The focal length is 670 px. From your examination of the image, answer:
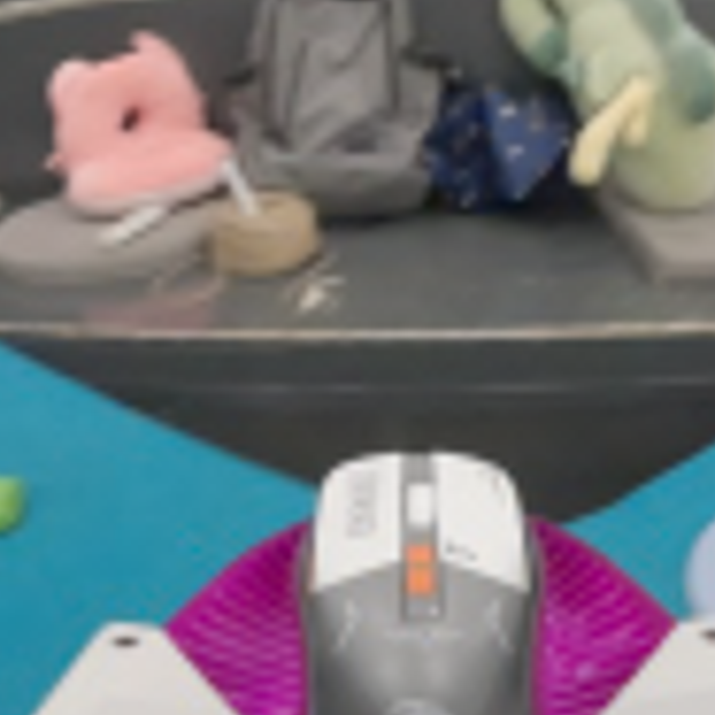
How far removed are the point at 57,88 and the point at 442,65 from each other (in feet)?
2.188

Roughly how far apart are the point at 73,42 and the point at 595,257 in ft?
3.393

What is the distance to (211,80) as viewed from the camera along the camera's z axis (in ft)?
3.777

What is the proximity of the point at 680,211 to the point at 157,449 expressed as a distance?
2.756 ft

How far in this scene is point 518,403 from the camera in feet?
2.376

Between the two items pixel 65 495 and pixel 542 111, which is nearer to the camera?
pixel 65 495

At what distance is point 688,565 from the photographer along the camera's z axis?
0.374 m

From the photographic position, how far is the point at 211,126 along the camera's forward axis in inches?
46.76

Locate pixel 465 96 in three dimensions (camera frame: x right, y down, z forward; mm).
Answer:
(171, -422, 1025)

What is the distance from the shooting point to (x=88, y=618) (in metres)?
0.365

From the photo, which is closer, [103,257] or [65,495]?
[65,495]

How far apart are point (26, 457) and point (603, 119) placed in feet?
2.552

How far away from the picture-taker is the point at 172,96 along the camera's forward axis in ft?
3.618

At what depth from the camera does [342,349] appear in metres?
0.714

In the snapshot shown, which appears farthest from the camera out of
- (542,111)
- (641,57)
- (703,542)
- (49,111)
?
(49,111)

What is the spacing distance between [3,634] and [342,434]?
0.468m

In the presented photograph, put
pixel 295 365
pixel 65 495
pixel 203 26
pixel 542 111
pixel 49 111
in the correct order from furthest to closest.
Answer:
pixel 49 111
pixel 203 26
pixel 542 111
pixel 295 365
pixel 65 495

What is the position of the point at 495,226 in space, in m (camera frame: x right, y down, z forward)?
(0.217, -0.204, 1.031)

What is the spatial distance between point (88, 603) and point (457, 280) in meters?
0.598

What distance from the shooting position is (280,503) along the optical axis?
0.472 m

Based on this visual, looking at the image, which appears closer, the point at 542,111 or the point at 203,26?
the point at 542,111

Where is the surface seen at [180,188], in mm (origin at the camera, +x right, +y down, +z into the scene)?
(-283, -260, 1015)

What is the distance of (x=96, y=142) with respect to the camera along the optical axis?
104.6cm
